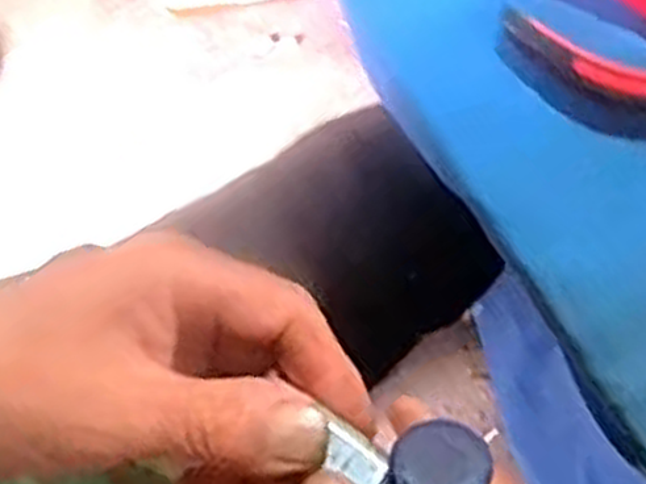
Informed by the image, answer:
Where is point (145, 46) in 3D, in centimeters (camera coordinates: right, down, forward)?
(-18.9, -21.0, 106.4)

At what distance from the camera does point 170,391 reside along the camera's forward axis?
0.29 metres

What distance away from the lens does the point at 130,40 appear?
3.491ft

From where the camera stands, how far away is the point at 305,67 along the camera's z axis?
1053 mm

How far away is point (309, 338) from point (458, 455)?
0.09 m

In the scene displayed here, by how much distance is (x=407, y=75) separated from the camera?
1.293ft

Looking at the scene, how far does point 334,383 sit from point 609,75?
0.16 m

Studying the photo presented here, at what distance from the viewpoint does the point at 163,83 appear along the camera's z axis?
3.490 feet

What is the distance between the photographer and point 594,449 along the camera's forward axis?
0.69m

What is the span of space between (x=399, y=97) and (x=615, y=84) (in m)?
0.09

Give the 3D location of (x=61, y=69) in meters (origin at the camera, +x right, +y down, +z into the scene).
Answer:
(-0.275, -0.185, 1.066)

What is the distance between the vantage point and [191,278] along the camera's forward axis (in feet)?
1.01

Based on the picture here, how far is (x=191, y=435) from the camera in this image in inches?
11.38

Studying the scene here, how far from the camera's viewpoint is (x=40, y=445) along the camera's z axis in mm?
285

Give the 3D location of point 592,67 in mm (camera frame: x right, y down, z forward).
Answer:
(105, -67, 368)

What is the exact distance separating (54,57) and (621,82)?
0.82m
